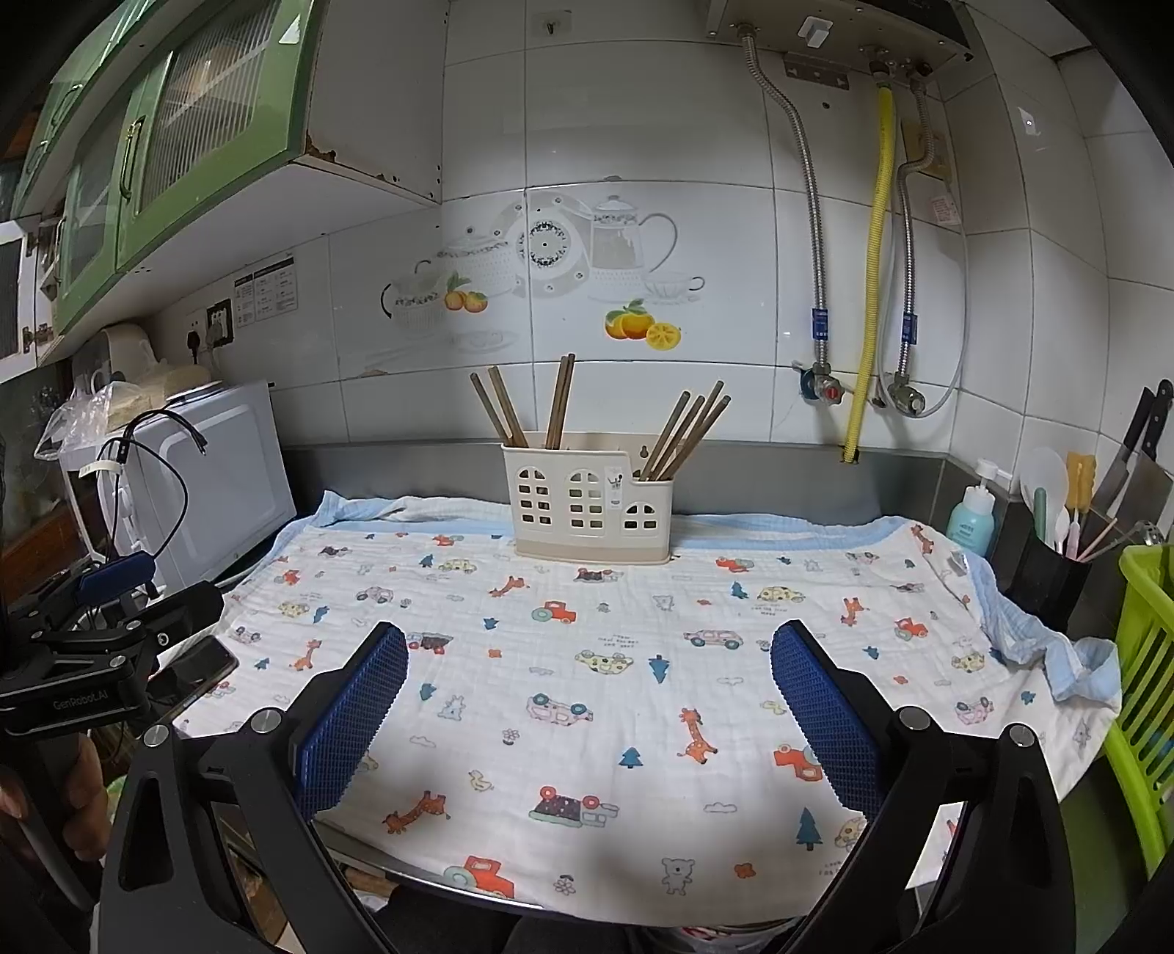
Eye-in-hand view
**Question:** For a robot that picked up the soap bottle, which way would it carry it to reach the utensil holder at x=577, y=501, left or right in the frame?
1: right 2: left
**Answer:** 2: left

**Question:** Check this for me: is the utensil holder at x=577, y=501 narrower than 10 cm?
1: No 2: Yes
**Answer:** 1: No

